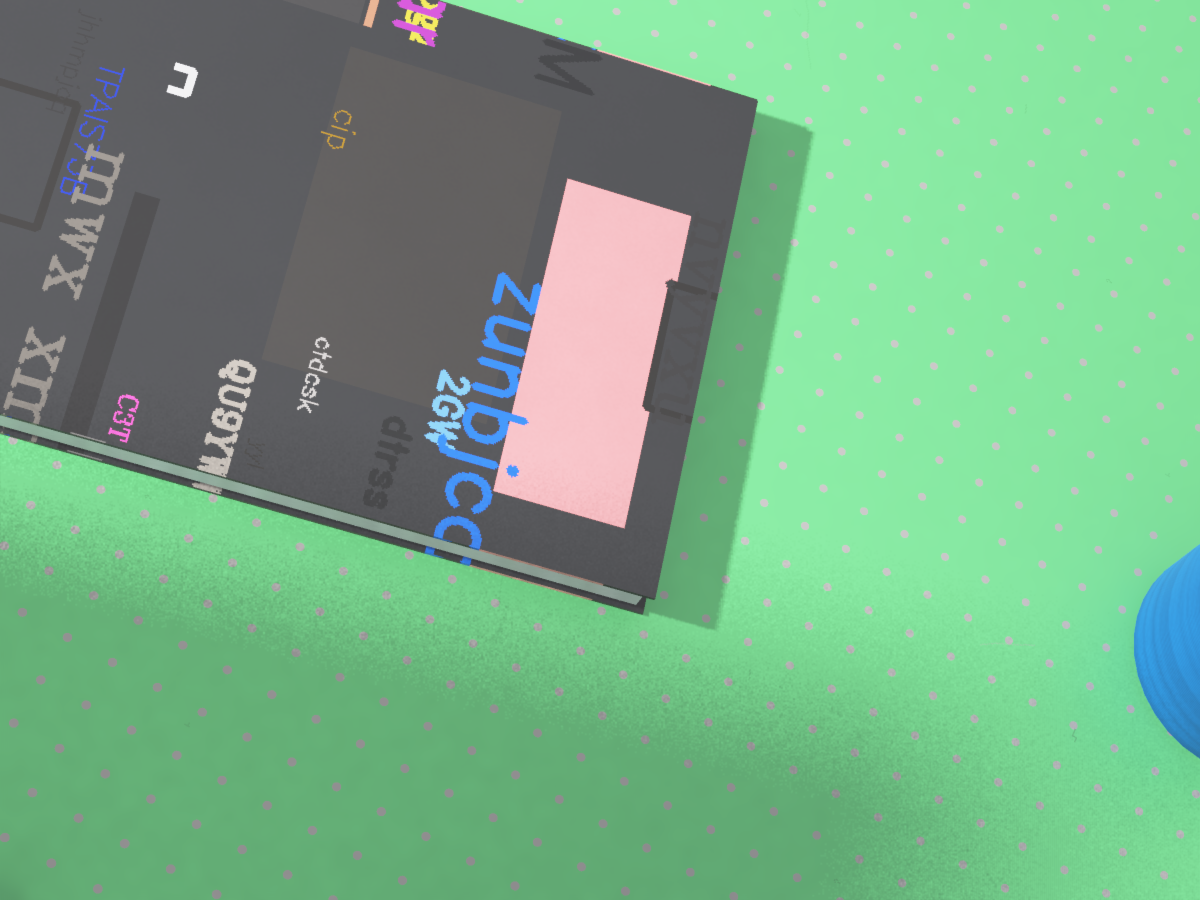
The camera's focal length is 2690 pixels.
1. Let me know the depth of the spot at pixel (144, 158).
Looks like 585mm.
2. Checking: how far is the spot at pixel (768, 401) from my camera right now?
It's roughly 612mm from the lens.
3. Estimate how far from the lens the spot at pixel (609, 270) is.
602mm or so.
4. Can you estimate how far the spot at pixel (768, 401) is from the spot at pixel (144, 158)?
Approximately 150mm.
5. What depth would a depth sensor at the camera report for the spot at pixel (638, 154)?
615mm.
